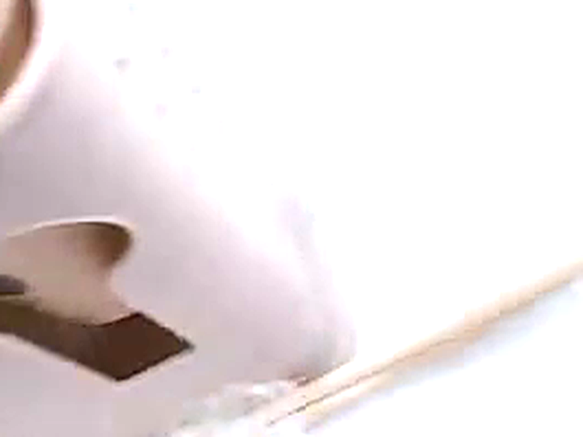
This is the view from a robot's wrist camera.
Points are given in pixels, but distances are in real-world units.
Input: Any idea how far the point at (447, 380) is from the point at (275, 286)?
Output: 6 cm.
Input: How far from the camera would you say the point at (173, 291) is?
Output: 21 cm.
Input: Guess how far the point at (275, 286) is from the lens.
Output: 24 cm.
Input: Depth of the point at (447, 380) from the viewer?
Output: 27 cm.
